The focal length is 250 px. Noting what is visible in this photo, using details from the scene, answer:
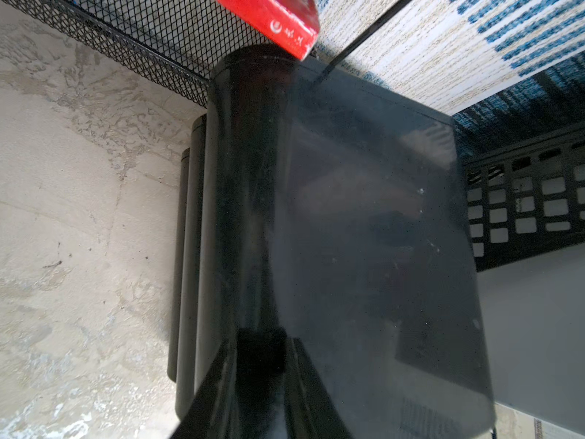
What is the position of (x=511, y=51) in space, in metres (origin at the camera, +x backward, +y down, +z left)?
(-0.251, -0.147, -0.203)

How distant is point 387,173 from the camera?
0.509ft

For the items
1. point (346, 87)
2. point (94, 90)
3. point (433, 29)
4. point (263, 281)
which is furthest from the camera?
point (433, 29)

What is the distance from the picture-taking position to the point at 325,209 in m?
0.12

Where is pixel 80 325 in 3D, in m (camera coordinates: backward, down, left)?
(-0.188, 0.083, 0.177)

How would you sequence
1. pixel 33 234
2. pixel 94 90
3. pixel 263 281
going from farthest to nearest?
pixel 94 90 → pixel 33 234 → pixel 263 281

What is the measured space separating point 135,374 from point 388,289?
0.22m

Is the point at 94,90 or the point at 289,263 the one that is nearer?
the point at 289,263

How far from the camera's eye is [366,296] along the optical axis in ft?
0.42

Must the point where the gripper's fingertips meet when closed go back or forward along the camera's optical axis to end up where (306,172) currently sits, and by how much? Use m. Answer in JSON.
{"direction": "forward", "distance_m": 0.025}

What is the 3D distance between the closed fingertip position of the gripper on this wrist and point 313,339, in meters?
0.02

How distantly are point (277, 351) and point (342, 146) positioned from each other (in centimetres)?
10.1

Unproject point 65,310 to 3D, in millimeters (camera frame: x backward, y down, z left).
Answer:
(-184, 70, 187)

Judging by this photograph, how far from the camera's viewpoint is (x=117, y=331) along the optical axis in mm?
201

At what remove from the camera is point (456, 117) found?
33.3cm

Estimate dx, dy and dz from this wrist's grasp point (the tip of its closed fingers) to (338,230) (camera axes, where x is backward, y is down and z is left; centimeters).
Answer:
(-2.9, -4.4, -3.2)

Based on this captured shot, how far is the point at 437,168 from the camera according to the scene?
18.5cm

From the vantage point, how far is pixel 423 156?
179 millimetres

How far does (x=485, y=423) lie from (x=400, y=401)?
79 millimetres

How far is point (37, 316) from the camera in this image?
174 mm

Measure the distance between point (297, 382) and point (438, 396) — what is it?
0.11 meters

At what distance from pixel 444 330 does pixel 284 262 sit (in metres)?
0.12

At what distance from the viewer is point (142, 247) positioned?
8.54 inches

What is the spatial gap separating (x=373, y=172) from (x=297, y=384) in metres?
0.11

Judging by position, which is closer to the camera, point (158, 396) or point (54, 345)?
point (54, 345)

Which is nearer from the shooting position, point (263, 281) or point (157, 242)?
point (263, 281)

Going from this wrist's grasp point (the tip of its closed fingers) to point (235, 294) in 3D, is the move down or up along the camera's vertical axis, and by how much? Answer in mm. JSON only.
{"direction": "up", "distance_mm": 22}
